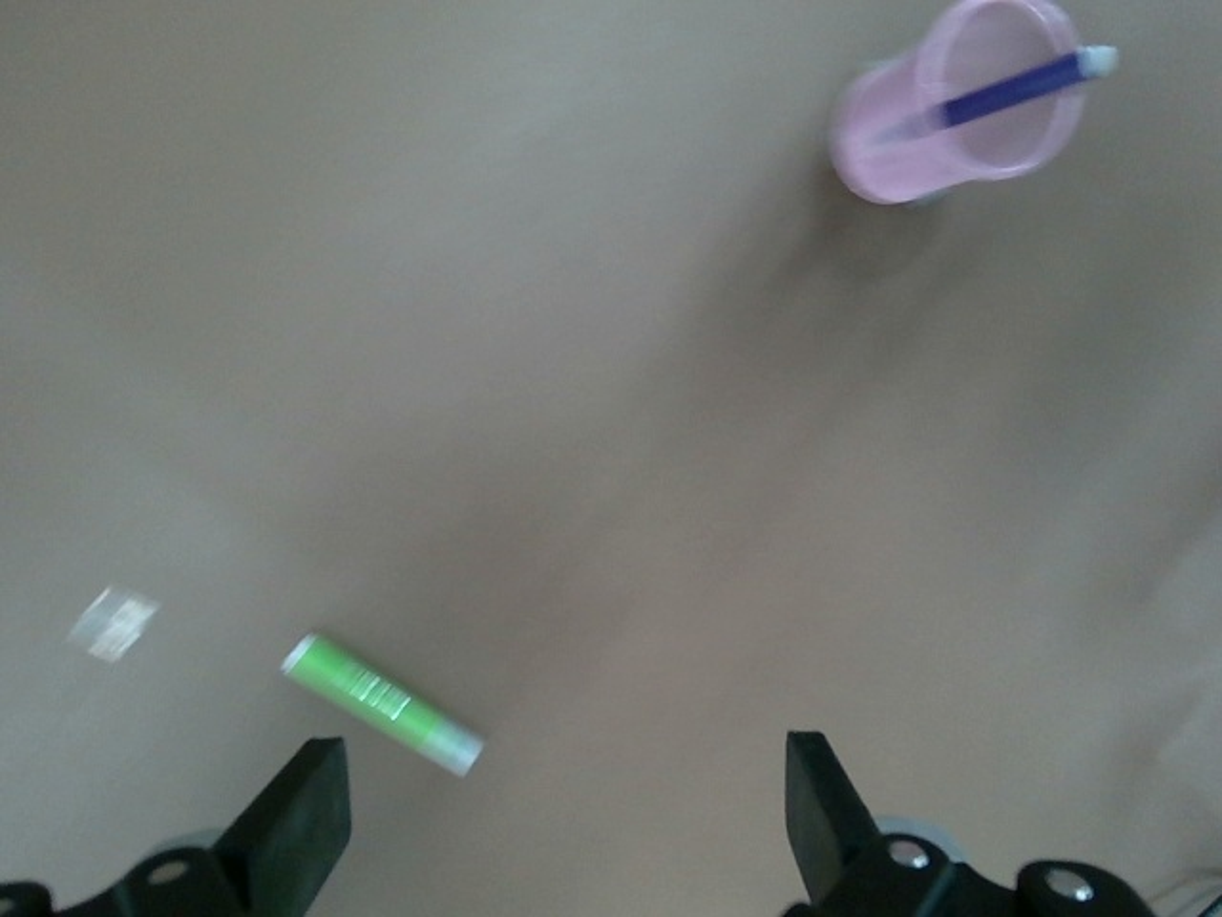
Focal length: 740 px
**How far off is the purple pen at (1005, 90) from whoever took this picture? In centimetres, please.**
About 37.9 centimetres from the camera.

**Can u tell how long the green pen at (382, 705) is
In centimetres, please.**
Around 13.3 centimetres, longest side.

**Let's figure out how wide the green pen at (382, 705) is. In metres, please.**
I'd estimate 0.032 metres.

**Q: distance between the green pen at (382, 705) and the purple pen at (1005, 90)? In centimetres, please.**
Just about 49.3 centimetres.

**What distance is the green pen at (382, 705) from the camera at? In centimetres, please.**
Its depth is about 45.7 centimetres.

